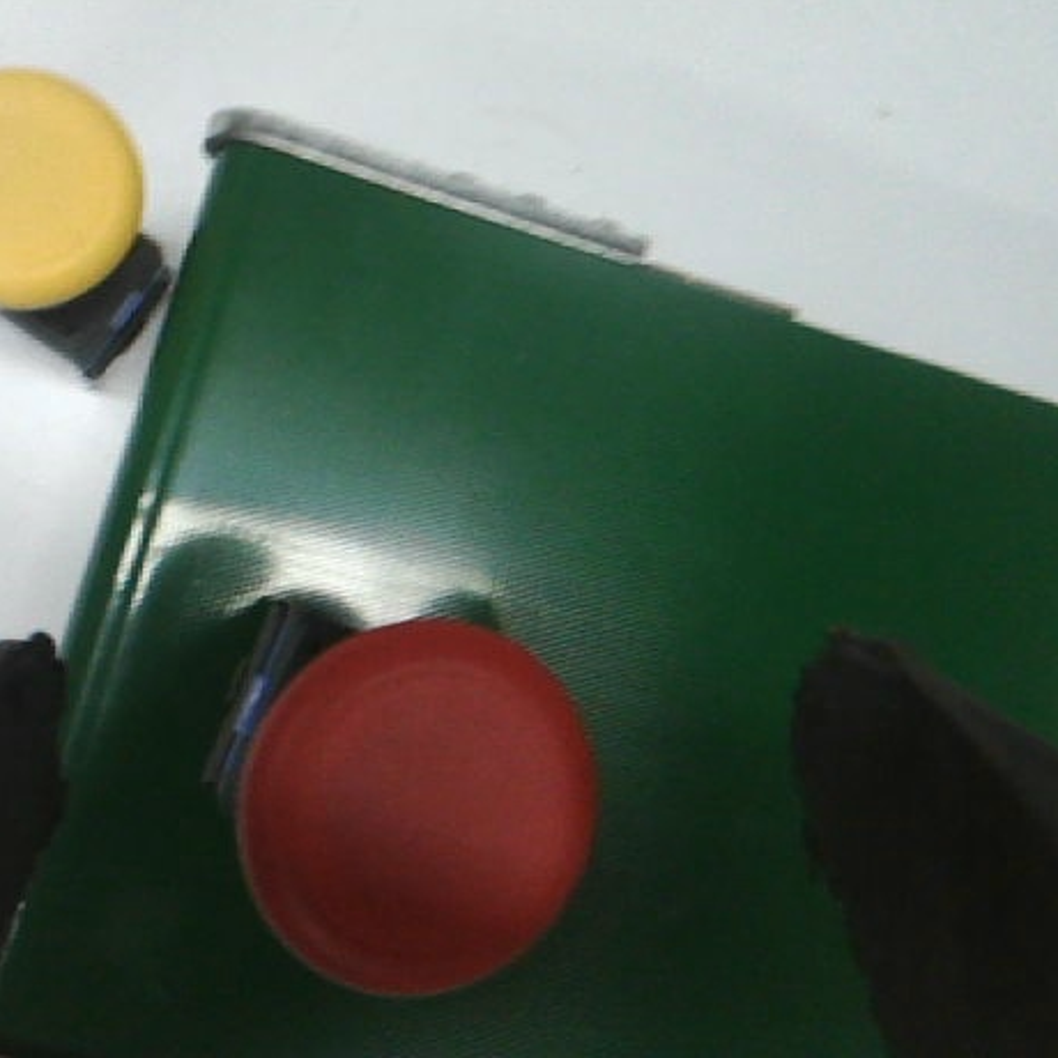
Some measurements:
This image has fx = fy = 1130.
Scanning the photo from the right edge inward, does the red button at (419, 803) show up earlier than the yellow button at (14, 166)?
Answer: yes
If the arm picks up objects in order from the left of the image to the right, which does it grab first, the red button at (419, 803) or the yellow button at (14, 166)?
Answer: the yellow button
